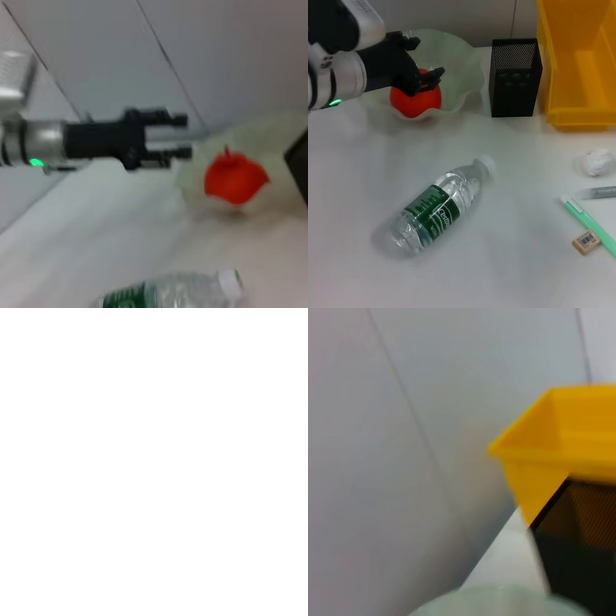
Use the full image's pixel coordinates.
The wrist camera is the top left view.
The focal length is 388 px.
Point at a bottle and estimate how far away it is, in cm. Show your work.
Location: (174, 292)
Opposite edges: (121, 288), (243, 288)
Size in the image = 243 − 121 = 122 px
Real size ≈ 13.6 cm
Distance from the camera = focal length × real size / size in the image = 388 × 13.6 / 122 = 43.3 cm
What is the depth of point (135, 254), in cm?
59.4
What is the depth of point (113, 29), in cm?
78.2
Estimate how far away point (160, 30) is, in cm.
70.6
